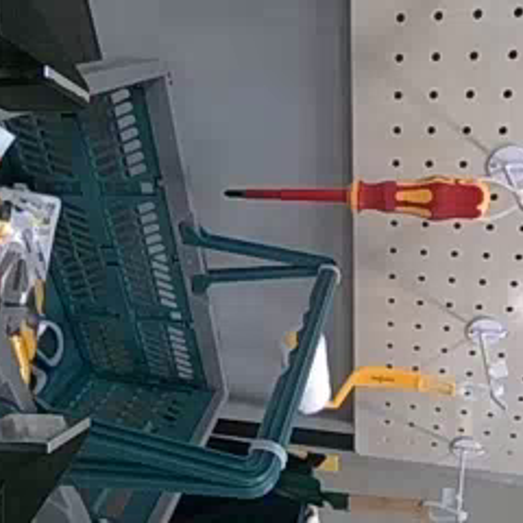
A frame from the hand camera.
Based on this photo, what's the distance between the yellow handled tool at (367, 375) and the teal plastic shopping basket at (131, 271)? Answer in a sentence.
A straight line from the yellow handled tool at (367, 375) to the teal plastic shopping basket at (131, 271) would be 23.0 centimeters long.
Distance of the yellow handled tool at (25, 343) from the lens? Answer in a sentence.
Looking through the camera, the yellow handled tool at (25, 343) is about 36.4 centimeters away.
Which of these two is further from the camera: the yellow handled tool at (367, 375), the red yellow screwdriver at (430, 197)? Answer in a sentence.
Of the yellow handled tool at (367, 375) and the red yellow screwdriver at (430, 197), the more distant from the viewpoint is the yellow handled tool.
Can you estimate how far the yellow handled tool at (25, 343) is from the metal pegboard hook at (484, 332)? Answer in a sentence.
The straight-line distance between the metal pegboard hook at (484, 332) and the yellow handled tool at (25, 343) is 41.7 centimeters.
